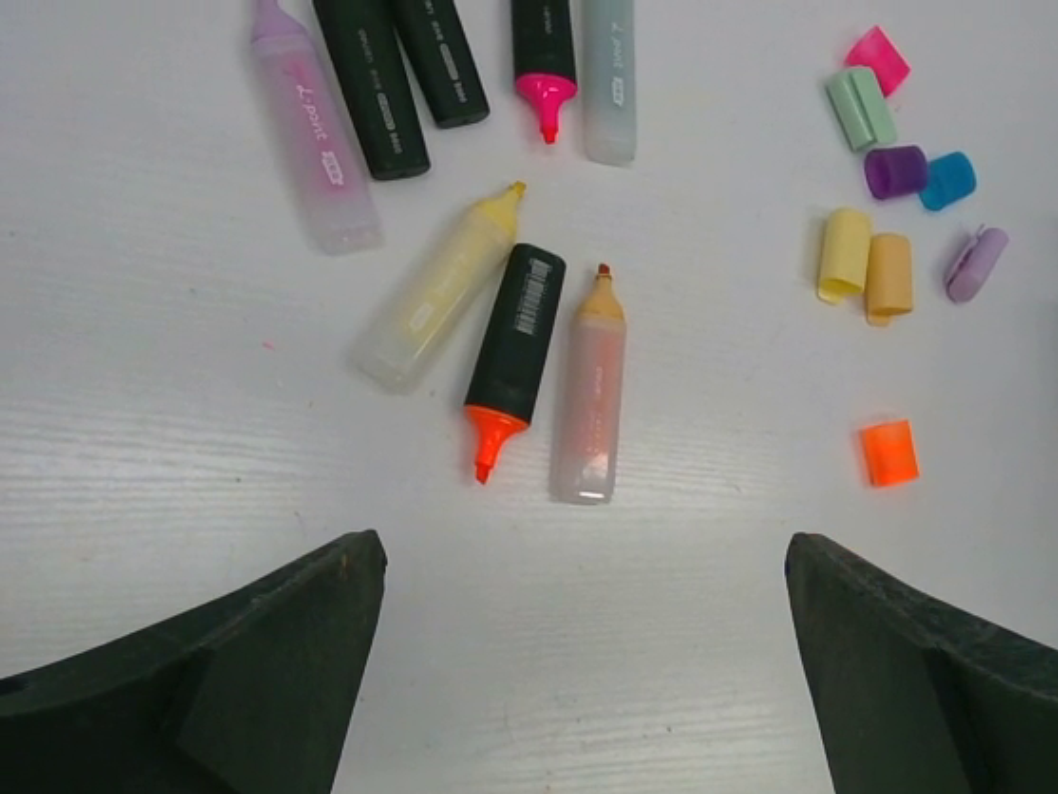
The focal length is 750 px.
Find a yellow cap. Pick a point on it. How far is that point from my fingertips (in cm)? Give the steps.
Where the fingertips would meet: at (584, 547), depth ≈ 14.9 cm
Yellow cap: at (846, 236), depth ≈ 36.5 cm
Forward = object depth - fingertip depth = 36.5 - 14.9 = 21.6 cm
Right of the fingertips ≈ 12.1 cm
Down from the fingertips ≈ -13.0 cm
Distance = √(forward² + right² + down²) = √(21.6² + 12.1² + (-13.0)²) = 28.0 cm
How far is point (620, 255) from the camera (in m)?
0.333
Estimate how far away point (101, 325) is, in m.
0.251
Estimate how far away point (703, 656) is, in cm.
33.2
